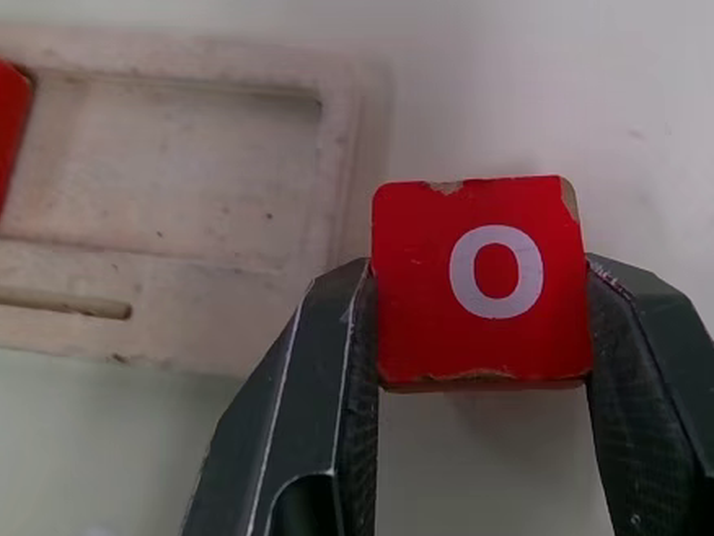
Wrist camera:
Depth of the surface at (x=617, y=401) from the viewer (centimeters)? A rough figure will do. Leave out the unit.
8
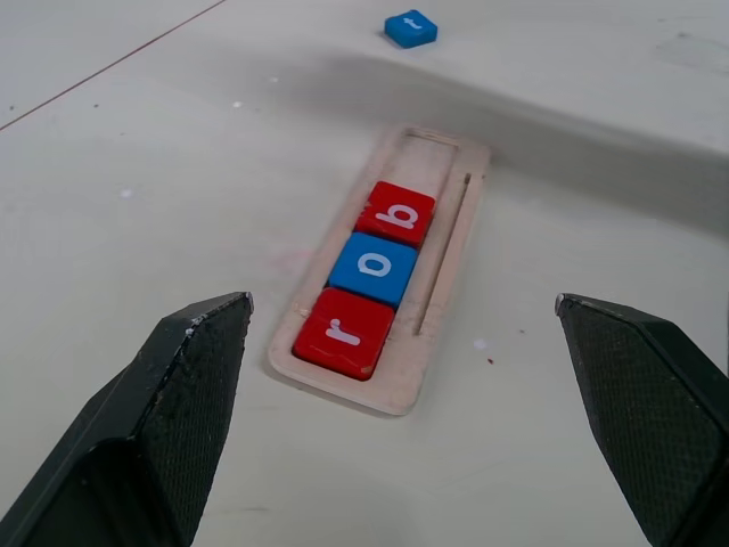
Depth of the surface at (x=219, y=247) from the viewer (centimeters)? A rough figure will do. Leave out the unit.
20
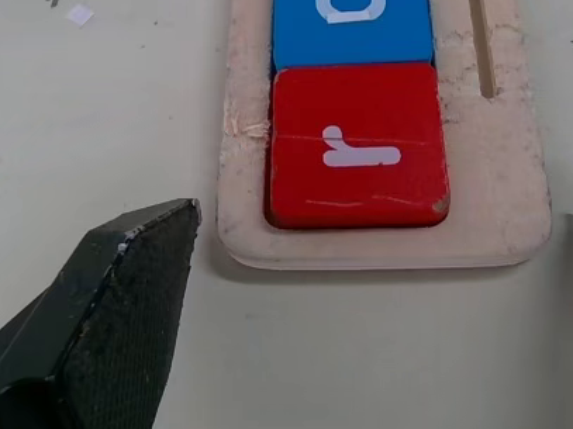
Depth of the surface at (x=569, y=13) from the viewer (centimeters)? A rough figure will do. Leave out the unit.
11
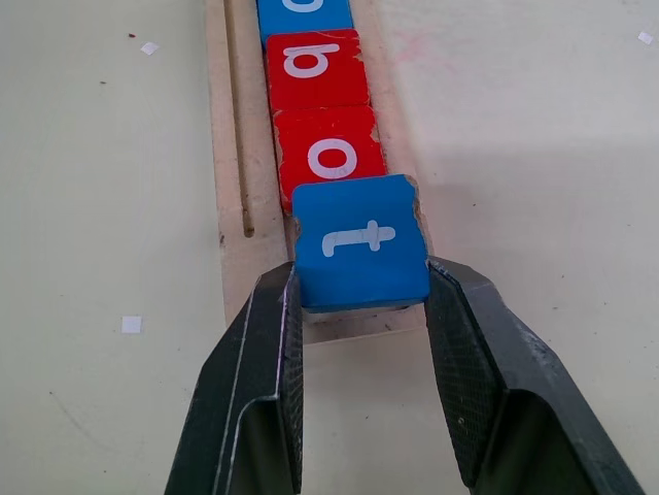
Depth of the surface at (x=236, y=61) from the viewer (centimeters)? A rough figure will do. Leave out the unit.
13
